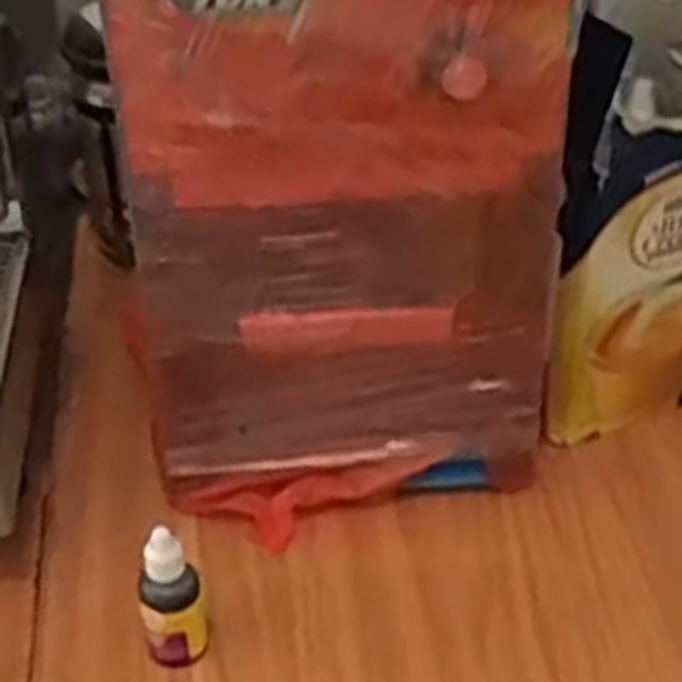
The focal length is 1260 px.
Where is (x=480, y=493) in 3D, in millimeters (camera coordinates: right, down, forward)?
(78, 86, 704)

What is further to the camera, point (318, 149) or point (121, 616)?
point (121, 616)

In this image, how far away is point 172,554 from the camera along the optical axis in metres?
0.588

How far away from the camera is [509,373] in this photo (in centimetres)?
67.5

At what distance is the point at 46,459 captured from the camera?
2.461 feet

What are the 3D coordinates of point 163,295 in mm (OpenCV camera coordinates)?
(-89, -23, 628)

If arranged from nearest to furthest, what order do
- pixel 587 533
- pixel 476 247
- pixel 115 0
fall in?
pixel 115 0
pixel 476 247
pixel 587 533

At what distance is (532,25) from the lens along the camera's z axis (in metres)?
0.540

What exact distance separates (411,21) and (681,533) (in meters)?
0.324

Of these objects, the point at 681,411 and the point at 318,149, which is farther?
the point at 681,411

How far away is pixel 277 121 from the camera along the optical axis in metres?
0.561

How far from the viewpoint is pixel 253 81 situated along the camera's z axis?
546 millimetres

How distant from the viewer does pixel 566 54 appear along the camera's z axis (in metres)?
0.550

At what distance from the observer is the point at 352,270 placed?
2.063ft

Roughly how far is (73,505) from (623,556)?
312 millimetres

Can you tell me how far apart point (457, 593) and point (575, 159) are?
23.1 cm

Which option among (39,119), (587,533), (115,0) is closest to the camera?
(115,0)

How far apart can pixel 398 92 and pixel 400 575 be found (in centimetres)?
25.9

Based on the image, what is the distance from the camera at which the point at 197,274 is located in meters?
0.622

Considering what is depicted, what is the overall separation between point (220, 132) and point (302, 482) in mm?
215

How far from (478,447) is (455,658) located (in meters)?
0.123

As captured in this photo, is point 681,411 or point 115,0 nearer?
point 115,0

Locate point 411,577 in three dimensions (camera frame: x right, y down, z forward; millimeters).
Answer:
(38, 126, 666)
